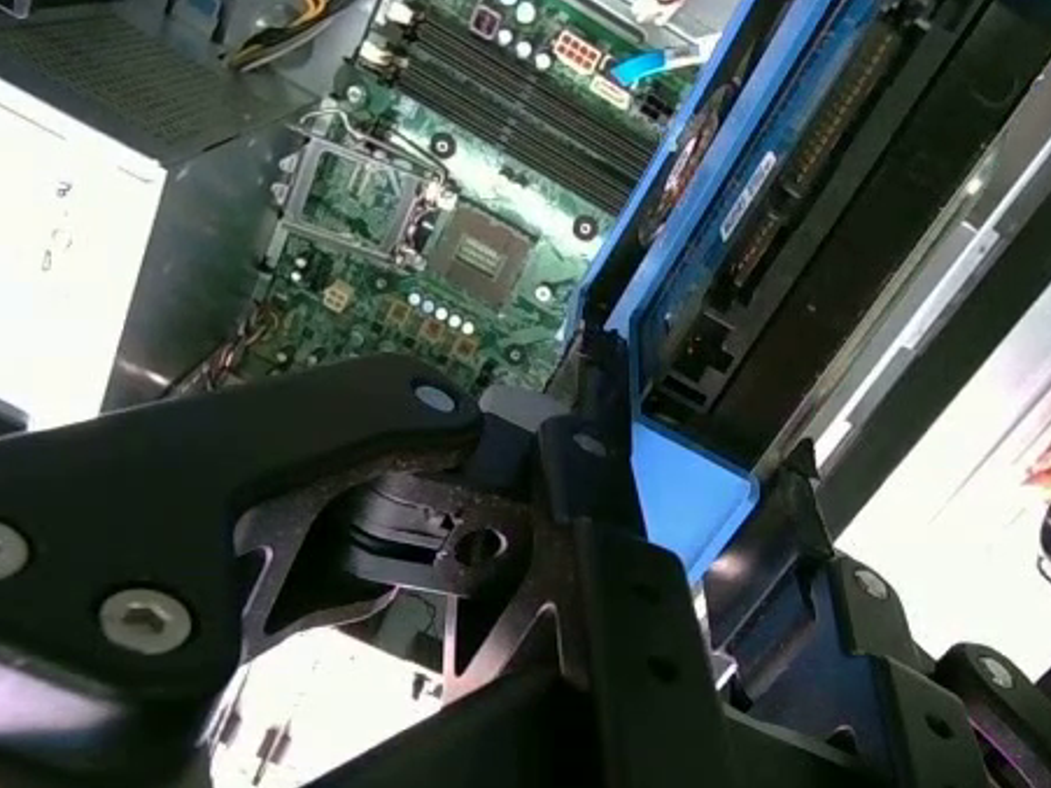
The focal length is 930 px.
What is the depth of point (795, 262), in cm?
13.3
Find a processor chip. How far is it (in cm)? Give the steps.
Location: (481, 255)
Opposite edges: (442, 233), (518, 275)
Size in the image = sqrt((518 - 442)**2 + (275 - 233)**2) = 87 px
Physical size ~ 4.1 cm
Distance from the camera = focal length * physical size / size in the image = 930 * 4.1 / 87 = 43.8 cm
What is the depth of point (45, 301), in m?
0.32
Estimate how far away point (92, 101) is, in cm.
30.4
